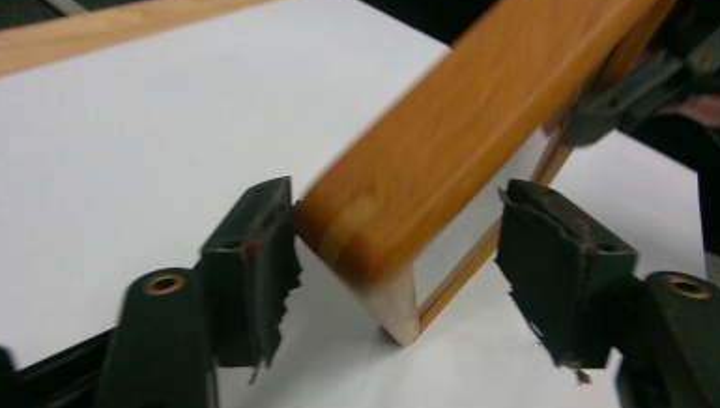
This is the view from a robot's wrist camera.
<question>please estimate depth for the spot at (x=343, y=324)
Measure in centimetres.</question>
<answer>21.8</answer>
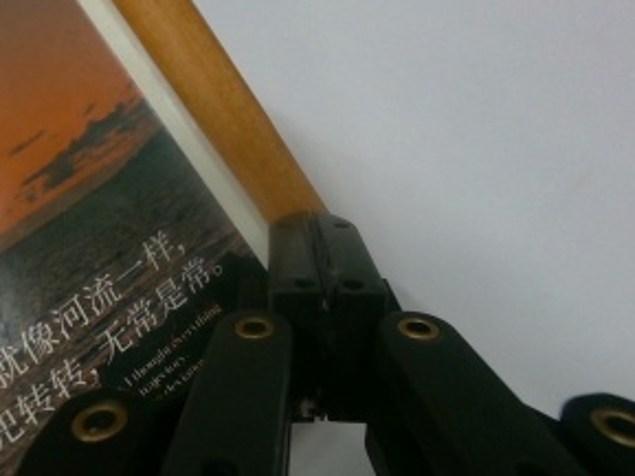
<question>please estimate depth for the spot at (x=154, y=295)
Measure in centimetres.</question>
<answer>10.3</answer>
